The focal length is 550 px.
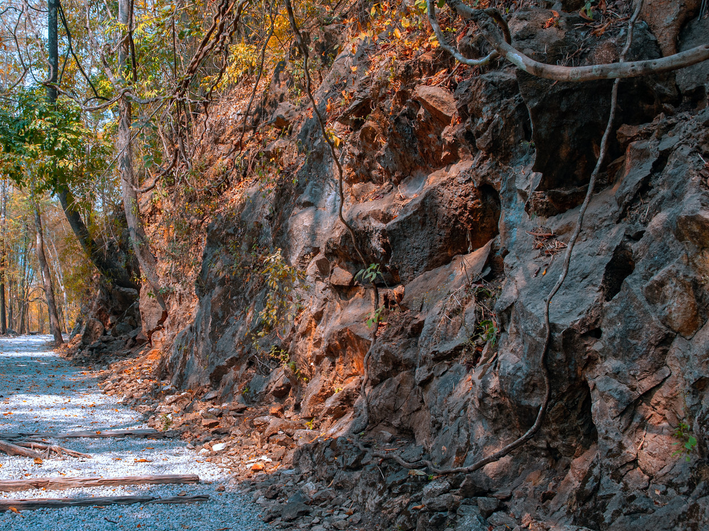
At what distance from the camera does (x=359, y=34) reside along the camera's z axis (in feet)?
26.1

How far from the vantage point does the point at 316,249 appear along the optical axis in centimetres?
781

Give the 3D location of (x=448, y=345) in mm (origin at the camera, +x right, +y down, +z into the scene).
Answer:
(843, 723, 5112)

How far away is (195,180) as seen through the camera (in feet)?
36.9

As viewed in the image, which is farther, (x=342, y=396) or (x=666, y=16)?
(x=342, y=396)

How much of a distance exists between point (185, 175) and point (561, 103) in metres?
6.16

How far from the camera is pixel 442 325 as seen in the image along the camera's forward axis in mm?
5264

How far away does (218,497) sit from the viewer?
5.40 meters

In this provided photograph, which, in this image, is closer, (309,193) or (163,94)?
(163,94)

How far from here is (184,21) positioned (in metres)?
11.6

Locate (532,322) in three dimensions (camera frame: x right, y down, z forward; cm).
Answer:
(128, 41, 412)

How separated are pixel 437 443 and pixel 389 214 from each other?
8.69ft

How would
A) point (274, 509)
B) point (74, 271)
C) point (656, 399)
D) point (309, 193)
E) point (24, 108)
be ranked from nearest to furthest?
point (656, 399), point (274, 509), point (309, 193), point (24, 108), point (74, 271)

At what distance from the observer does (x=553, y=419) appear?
3952 millimetres

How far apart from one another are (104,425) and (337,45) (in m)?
7.02

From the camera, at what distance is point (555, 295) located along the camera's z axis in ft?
13.4

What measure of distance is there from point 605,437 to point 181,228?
35.2 ft

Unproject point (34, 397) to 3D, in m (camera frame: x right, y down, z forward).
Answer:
(-6.25, 2.59, 10.40)

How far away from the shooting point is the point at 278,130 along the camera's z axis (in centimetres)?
973

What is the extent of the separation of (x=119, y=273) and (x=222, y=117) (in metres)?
8.89

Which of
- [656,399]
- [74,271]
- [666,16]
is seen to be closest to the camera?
[656,399]

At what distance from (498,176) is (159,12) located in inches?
183

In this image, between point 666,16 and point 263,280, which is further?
point 263,280
